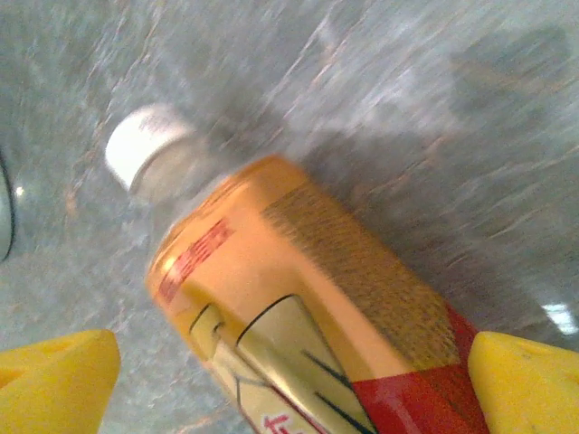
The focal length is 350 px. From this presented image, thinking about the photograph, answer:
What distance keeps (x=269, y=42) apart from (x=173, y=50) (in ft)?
0.158

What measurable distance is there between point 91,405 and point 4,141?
238 millimetres

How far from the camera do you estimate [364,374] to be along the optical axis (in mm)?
82

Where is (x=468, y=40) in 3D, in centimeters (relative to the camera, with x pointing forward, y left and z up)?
(10.1, -5.1, 5.0)

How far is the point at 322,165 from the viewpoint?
13.6 cm

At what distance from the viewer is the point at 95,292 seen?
0.248 metres

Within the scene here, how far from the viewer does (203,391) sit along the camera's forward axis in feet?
0.736

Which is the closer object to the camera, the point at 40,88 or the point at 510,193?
the point at 510,193

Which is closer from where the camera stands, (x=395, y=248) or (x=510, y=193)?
(x=510, y=193)

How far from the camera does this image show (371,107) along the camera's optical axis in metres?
0.120

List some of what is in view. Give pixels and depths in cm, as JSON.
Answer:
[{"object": "bottle", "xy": [298, 299], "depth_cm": 8.6}]

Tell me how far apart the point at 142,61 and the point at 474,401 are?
0.179 meters

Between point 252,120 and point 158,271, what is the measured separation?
0.075 meters

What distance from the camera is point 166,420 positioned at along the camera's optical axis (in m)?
0.260

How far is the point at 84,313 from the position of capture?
0.873 feet

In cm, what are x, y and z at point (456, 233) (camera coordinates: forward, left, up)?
(12.0, -5.6, -0.7)

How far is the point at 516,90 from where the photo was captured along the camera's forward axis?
0.328ft

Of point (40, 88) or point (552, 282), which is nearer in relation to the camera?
point (552, 282)
